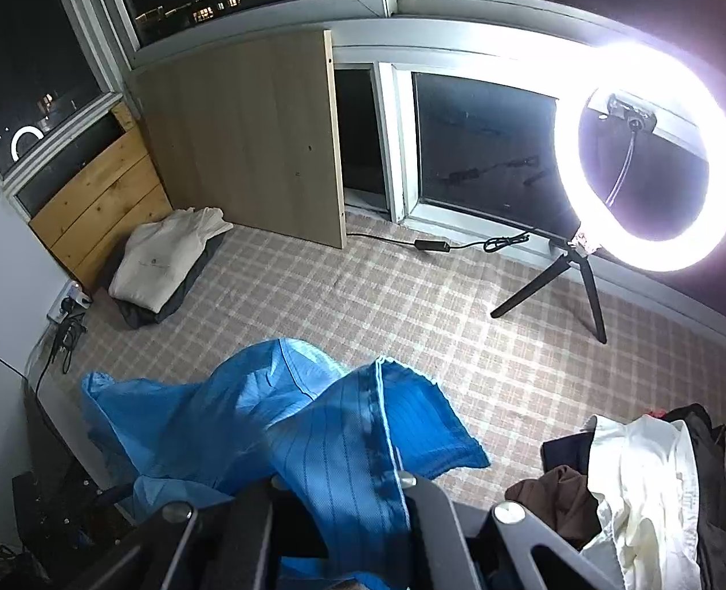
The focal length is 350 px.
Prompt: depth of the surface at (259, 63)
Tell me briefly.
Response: Close to 493 mm.

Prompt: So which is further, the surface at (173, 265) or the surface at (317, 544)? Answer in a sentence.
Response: The surface at (173, 265) is more distant.

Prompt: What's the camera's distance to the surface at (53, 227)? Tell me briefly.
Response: Approximately 609 mm.

